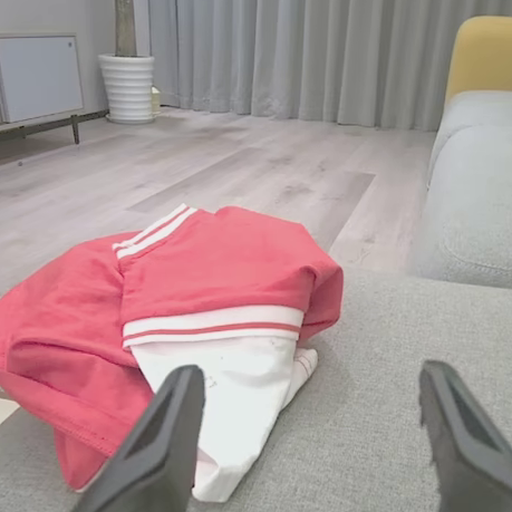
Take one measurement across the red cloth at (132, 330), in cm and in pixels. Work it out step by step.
Physical span ≈ 20.4 cm
Edge pixels: (20, 404), (296, 224)
Apparent span = sqrt((296 - 20)^2 + (404 - 224)^2) = 330 px
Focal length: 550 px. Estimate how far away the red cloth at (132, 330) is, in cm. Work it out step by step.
Distance = focal length * physical span / apparent span = 550 * 20.4 / 330 = 34.0 cm
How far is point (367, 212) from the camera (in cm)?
196.9
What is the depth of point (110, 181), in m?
2.143
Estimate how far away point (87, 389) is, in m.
0.279
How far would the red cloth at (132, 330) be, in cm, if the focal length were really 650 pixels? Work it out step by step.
Distance = focal length * physical span / apparent span = 650 * 20.4 / 330 = 40.2 cm
